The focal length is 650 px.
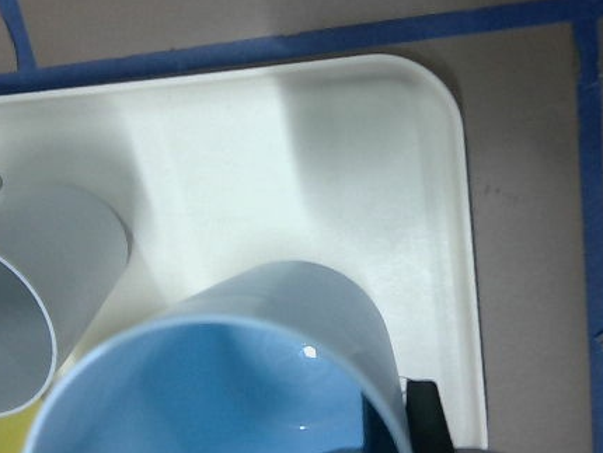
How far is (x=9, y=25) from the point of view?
29.1 centimetres

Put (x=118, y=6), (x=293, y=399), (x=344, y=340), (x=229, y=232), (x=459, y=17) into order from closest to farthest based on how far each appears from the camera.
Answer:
(x=344, y=340) < (x=293, y=399) < (x=459, y=17) < (x=118, y=6) < (x=229, y=232)

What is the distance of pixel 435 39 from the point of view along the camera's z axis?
0.855ft

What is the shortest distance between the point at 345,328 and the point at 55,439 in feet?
0.236

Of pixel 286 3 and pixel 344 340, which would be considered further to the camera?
pixel 286 3

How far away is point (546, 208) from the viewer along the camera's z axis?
27.9 cm

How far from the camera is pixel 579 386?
0.308 meters

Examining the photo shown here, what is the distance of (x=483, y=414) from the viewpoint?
31.7 centimetres

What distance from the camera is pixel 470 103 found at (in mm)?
268

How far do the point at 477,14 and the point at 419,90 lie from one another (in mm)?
38

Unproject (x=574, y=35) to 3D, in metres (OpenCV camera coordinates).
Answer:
(0.109, -0.076, 0.250)

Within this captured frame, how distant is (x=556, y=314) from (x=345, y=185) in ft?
0.377

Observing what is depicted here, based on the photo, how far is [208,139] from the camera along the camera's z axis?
291 mm

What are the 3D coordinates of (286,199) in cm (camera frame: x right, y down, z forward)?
(-0.7, -1.2, 29.5)

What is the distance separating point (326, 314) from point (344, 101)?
0.121 m

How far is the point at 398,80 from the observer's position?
265 mm

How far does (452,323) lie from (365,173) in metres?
0.083

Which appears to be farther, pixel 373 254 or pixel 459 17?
pixel 373 254

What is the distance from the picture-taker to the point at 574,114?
261 millimetres

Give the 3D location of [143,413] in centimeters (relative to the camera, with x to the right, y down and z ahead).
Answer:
(-4.4, 5.2, 19.0)

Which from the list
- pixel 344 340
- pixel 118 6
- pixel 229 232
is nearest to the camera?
pixel 344 340

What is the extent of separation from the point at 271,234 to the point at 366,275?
0.158ft

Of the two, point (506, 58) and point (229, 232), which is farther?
point (229, 232)
